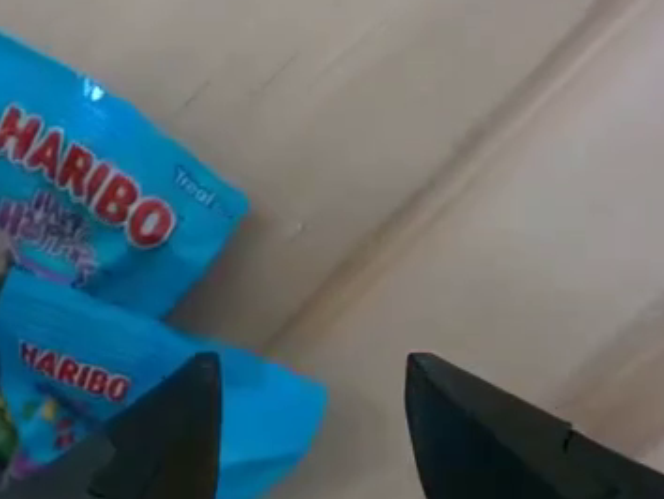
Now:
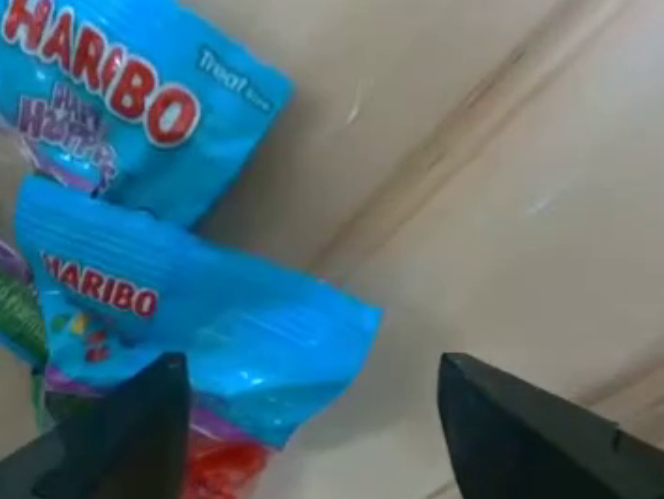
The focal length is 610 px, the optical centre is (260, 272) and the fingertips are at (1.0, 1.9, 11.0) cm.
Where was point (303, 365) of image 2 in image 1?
[264, 439]
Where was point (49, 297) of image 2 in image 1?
[17, 386]
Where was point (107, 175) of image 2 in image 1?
[86, 271]
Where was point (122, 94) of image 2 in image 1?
[108, 202]
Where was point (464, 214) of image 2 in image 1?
[385, 312]
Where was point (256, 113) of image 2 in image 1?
[220, 223]
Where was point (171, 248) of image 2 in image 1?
[146, 336]
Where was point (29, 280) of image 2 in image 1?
out of view
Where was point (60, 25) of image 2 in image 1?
[48, 141]
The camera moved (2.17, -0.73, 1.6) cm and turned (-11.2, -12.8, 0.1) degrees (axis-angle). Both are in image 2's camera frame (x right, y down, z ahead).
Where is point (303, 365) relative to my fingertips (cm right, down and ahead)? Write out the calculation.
In image 1: (264, 439)
Lens distortion: small
Without the rotation = (264, 439) rotated by (11.2, 12.8, -0.1) degrees = (401, 318)
Shift in x = 401 − 303 = 98 px
Pixels from centre = 401 − 260 = 141 px
Depth = (focal length × move right − pixels from centre × move ahead) / shift = (610 × 2.17 − 141 × 1.6) / 98 = (1323.7 − 225.6) / 98 = 1098.1 / 98 = 11.2 cm
Right of the camera = (x − centre x) × depth / focal length = (303 − 260) × 11.2 / 610 = 0.8 cm
Down from the camera = (y − centre y) × depth / focal length = (365 − 272) × 11.2 / 610 = 1.7 cm
Offset = (right, down, depth) − fingertips = (0.8, 1.7, 11.2) − (1.0, 1.9, 11.0) = (-0.2, -0.2, 0.2) cm
Would the fingertips close on that exact spot? yes
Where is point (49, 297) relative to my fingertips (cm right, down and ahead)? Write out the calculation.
In image 1: (17, 386)
Lens distortion: small
Without the rotation = (17, 386) rotated by (11.2, 12.8, -0.1) degrees = (167, 262)
Shift in x = 167 − 49 = 118 px
Pixels from centre = 167 − 260 = -93 px
Depth = (focal length × move right − pixels from centre × move ahead) / shift = (610 × 2.17 − (-93) × 1.6) / 118 = (1323.7 − (-148.8)) / 118 = 1472.5 / 118 = 12.5 cm
Right of the camera = (x − centre x) × depth / focal length = (49 − 260) × 12.5 / 610 = -4.3 cm
Down from the camera = (y − centre y) × depth / focal length = (297 − 272) × 12.5 / 610 = 0.5 cm
Offset = (right, down, depth) − fingertips = (-4.3, 0.5, 12.5) − (1.0, 1.9, 11.0) = (-5.3, -1.4, 1.5) cm
Would the fingertips close on that exact spot? no
